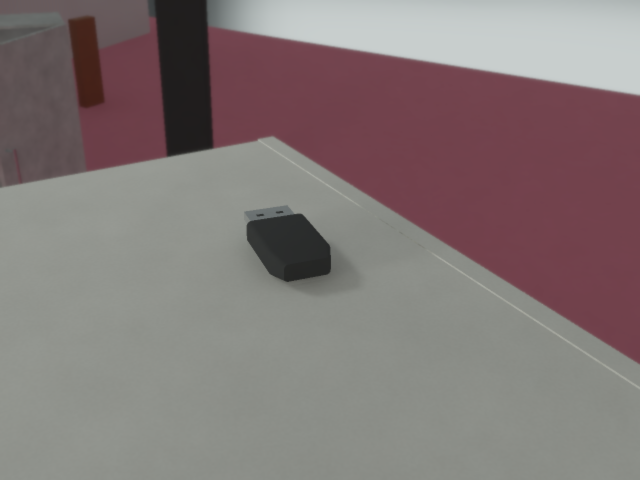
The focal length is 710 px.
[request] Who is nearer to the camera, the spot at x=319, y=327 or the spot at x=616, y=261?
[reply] The spot at x=319, y=327.
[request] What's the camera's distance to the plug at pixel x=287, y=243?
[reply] 196 millimeters.
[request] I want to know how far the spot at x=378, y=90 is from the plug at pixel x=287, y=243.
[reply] 4255 millimeters.
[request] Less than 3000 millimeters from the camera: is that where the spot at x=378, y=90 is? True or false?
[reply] False.
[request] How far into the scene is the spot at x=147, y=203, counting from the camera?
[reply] 233 millimeters.
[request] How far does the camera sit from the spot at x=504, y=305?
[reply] 184 millimeters.
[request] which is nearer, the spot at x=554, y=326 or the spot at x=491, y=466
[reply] The spot at x=491, y=466.
